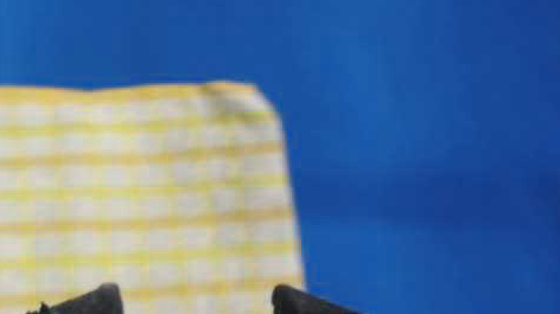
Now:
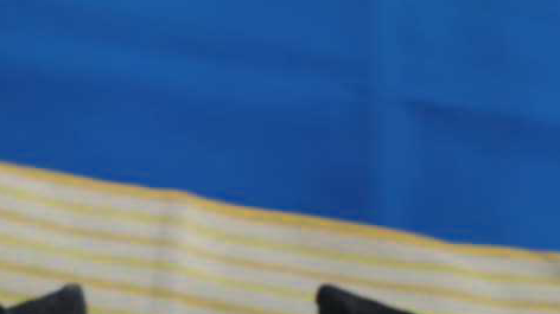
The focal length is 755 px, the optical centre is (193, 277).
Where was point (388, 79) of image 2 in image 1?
out of view
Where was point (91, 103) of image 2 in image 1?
out of view
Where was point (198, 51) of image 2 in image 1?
out of view
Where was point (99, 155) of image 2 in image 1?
out of view
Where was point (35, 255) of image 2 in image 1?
out of view
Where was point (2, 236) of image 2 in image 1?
out of view
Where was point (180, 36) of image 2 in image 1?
out of view
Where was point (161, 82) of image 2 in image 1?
out of view
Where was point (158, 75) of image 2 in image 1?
out of view
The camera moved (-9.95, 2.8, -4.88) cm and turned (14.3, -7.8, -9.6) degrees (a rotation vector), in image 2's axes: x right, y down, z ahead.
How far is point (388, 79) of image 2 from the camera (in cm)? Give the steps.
In image 1: out of view, so can't triangulate
Estimated depth ≈ 38.5 cm
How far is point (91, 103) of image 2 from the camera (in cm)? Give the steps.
In image 1: out of view, so can't triangulate
Estimated depth ≈ 35.6 cm
